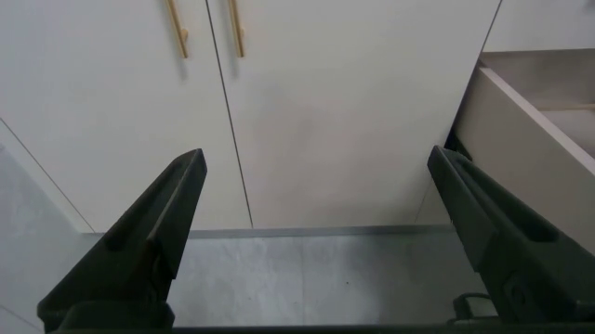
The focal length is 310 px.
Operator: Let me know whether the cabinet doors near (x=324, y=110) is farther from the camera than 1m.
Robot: No
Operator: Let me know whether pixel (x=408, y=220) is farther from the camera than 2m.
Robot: No
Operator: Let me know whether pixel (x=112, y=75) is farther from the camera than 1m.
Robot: No
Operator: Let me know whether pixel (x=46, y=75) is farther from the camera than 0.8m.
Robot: No
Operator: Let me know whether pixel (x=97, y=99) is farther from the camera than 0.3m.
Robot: Yes
